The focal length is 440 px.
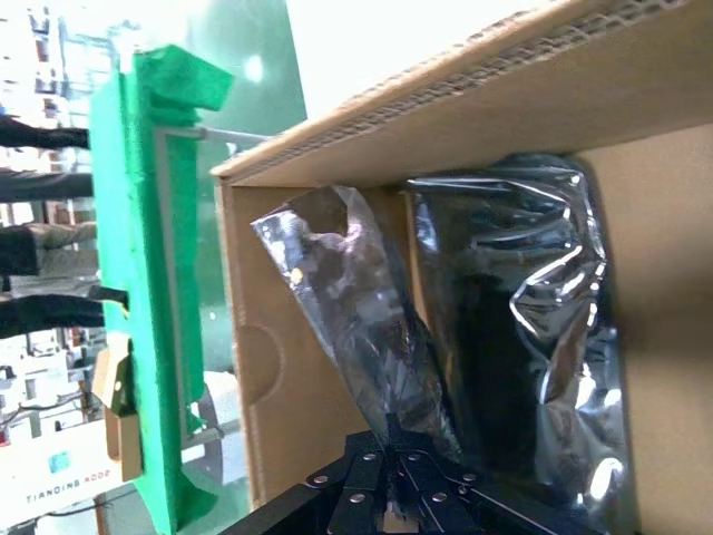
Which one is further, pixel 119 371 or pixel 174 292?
pixel 119 371

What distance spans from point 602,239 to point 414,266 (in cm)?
12.9

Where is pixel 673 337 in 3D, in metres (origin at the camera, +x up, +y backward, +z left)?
(-0.036, -0.219, -0.161)

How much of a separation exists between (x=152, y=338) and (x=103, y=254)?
0.523 m

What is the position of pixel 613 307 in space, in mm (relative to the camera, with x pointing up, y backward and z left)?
(-23, -237, -141)

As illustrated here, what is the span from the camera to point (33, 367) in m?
5.647

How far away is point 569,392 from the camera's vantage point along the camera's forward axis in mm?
248

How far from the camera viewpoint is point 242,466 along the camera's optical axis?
6.781 ft

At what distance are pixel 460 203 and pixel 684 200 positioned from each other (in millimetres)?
119

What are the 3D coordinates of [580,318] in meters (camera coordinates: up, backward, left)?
(-0.029, -0.239, -0.124)

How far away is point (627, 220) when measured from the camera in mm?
229

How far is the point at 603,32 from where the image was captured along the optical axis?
104mm

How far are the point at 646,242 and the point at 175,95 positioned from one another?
1089mm

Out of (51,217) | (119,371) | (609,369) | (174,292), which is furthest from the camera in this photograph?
(51,217)

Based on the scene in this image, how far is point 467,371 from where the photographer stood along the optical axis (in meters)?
0.296

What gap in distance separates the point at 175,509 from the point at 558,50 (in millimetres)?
1280

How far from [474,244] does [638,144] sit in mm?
104

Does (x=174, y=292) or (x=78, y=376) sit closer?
(x=174, y=292)

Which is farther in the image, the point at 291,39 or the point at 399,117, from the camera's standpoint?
the point at 291,39

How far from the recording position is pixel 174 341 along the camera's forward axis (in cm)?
104.4

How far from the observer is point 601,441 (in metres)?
0.243

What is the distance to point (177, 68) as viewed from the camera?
1.016 meters

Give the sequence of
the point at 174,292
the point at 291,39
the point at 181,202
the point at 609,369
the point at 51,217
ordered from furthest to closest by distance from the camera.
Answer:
1. the point at 51,217
2. the point at 291,39
3. the point at 181,202
4. the point at 174,292
5. the point at 609,369
